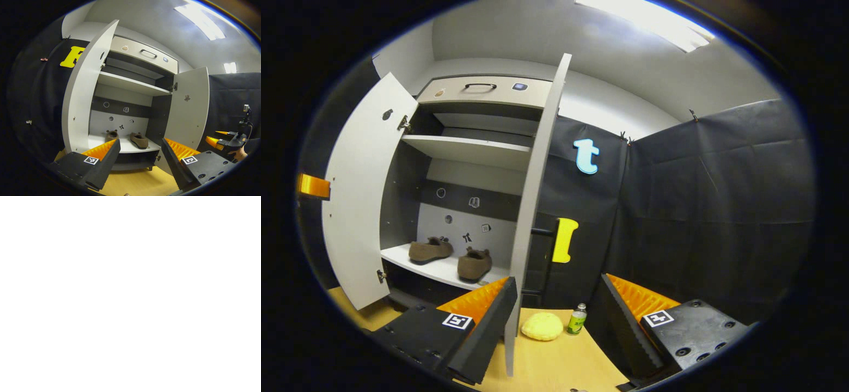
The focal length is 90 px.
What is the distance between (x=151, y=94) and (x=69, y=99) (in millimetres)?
645

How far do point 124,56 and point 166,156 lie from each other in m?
0.57

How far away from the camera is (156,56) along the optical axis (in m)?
0.52

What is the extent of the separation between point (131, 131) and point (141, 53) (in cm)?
69.6

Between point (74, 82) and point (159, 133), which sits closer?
point (74, 82)

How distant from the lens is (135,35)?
1.23m

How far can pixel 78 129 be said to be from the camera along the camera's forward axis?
0.659 feet

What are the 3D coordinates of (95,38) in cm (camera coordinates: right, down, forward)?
(-9.0, -16.1, 15.0)

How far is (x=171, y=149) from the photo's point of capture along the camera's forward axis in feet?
0.30

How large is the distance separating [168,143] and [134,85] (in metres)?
0.47

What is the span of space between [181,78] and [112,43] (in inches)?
20.40

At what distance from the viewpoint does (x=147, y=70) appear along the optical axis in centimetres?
64.8

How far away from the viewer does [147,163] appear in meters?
0.49

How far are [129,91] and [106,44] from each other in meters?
0.50

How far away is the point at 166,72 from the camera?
57.1 centimetres

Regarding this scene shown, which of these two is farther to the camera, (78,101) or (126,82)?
(126,82)

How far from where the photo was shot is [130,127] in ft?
2.33

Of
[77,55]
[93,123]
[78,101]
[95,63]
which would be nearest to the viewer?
[78,101]

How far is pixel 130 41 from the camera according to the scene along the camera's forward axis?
477mm

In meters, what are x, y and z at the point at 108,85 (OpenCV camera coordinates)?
(-0.171, -0.114, 0.663)

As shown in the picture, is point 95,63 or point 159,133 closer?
point 95,63

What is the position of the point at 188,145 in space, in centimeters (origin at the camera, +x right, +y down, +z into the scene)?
(27.6, 26.7, 29.4)

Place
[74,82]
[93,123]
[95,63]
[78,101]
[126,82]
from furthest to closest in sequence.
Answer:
[93,123], [126,82], [95,63], [78,101], [74,82]
